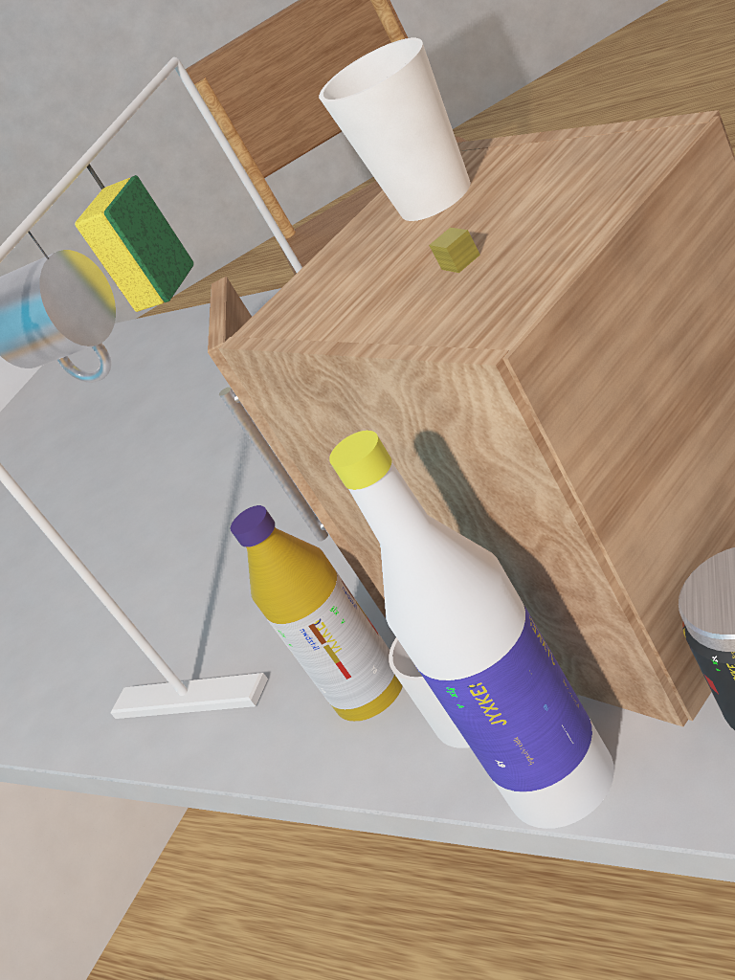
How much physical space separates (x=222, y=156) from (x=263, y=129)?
1419 mm

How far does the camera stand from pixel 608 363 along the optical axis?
72.3 centimetres

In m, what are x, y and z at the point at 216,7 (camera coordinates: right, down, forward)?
(-0.441, -1.412, 3.657)

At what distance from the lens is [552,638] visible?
854mm

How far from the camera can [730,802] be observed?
76.5 centimetres

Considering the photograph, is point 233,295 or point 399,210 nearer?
point 399,210

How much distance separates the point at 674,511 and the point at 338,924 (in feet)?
3.921

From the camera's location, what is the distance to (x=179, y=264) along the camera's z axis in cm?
112.8

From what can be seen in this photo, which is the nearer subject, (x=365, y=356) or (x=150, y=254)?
(x=365, y=356)

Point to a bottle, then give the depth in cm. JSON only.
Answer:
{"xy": [478, 649], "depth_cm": 72.3}

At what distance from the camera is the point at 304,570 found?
35.80 inches

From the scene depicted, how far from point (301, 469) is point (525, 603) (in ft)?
0.636

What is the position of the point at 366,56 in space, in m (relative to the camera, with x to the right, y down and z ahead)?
(-0.001, -0.296, 0.856)

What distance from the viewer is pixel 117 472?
152.7 cm

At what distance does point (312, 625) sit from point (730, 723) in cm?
30.4

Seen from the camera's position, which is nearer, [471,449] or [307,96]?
[471,449]

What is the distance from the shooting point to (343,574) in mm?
1139

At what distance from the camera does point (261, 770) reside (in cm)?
99.1

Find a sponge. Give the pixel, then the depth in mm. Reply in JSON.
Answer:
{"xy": [135, 243], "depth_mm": 1080}
